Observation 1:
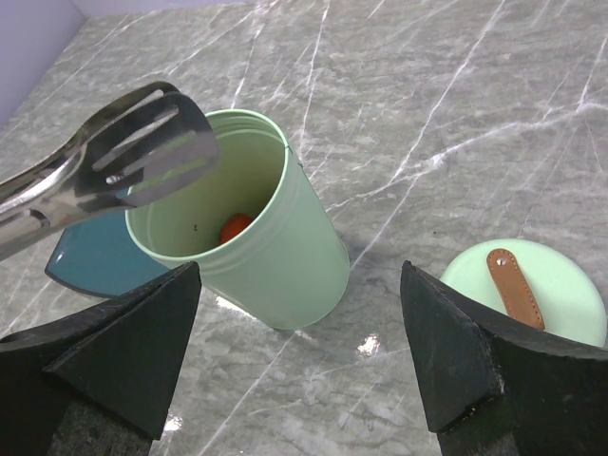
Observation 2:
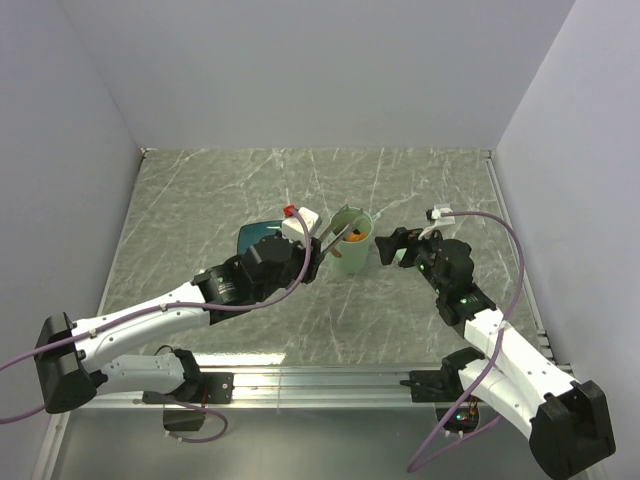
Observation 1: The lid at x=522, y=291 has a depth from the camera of 244 mm.
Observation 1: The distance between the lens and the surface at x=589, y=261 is 274 mm.
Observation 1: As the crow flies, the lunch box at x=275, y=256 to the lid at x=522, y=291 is 164 mm.
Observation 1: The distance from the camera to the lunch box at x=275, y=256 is 219 mm.
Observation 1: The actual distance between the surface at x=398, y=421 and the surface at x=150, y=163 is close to 237 mm.
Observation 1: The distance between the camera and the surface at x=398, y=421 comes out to 266 mm.
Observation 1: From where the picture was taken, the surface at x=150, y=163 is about 179 mm away.
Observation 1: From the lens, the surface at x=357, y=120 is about 406 mm away.
